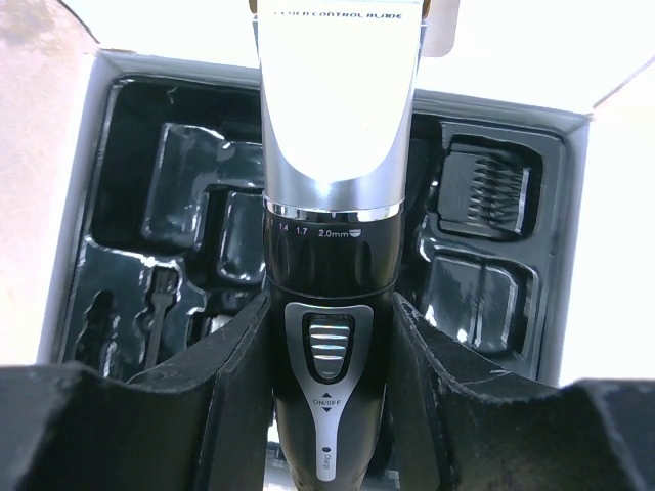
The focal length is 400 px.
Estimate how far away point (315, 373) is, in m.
0.119
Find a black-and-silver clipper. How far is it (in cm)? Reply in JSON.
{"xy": [335, 137], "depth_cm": 9.7}
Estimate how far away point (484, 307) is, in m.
0.217
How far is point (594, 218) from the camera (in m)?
0.213
